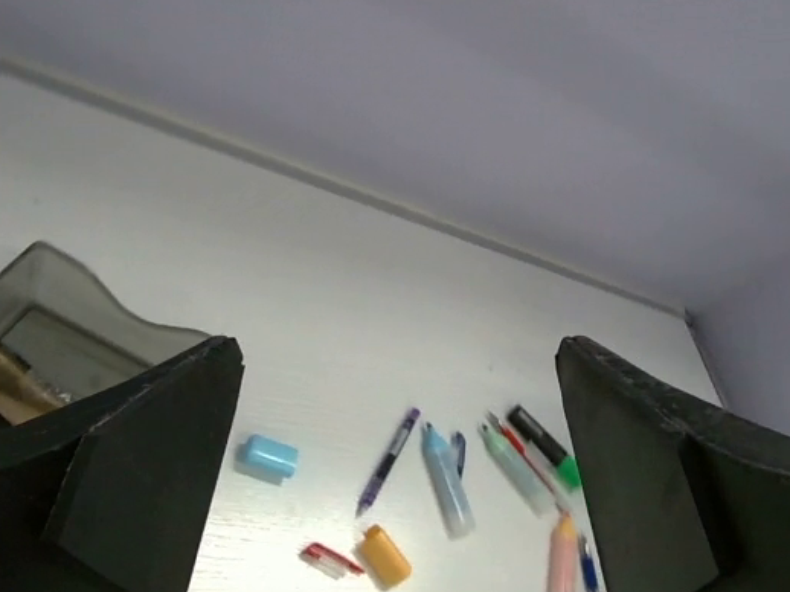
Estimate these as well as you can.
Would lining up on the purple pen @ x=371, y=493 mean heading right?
No.

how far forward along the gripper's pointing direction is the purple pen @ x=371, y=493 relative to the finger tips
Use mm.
92

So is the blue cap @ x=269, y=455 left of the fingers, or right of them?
left

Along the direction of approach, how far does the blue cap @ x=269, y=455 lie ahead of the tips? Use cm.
10.1

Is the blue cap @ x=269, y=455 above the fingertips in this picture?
No.

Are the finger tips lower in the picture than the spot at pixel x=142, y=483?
No.

